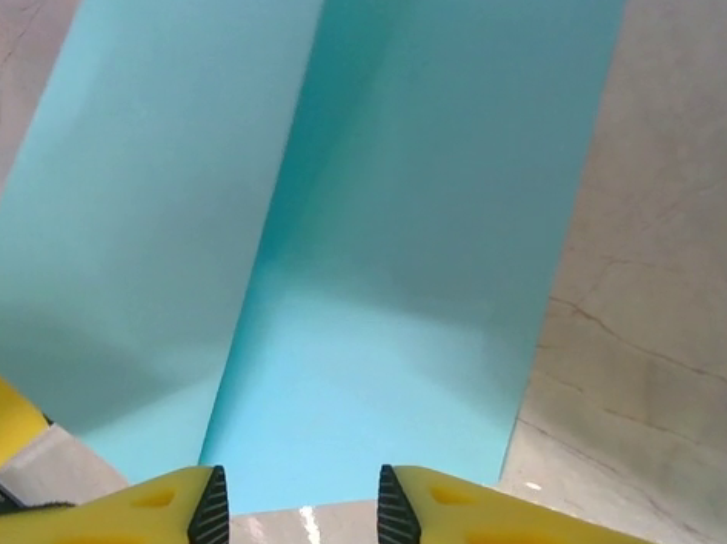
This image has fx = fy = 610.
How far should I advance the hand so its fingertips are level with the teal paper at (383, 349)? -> 1.2 in
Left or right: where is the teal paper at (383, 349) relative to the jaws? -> right
